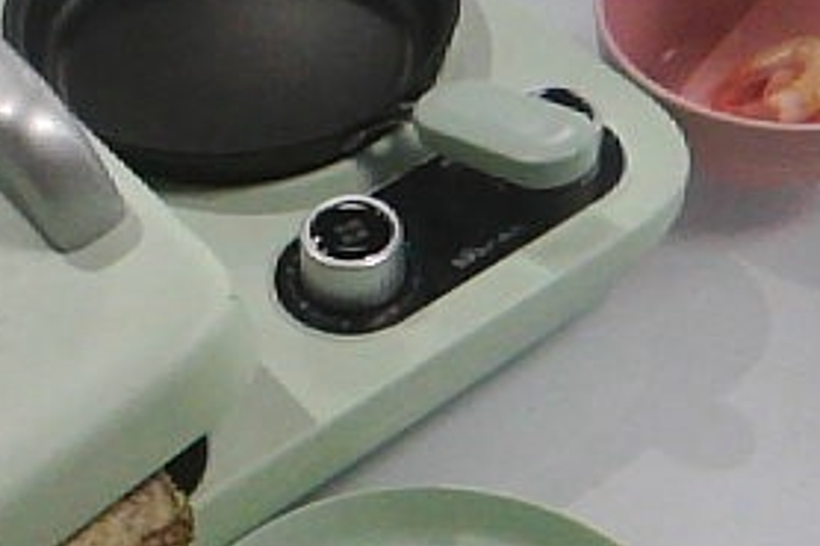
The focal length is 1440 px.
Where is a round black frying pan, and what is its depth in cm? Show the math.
Position in the image: (240, 22)
Opposite edges: (4, 22), (455, 22)
Apparent span = 455 - 4 = 451 px
Actual span ≈ 16.4 cm
Distance = focal length * actual span / apparent span = 1440 * 16.4 / 451 = 52.4 cm
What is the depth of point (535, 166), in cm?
43.3
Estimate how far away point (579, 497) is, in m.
0.486
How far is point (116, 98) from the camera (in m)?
0.529
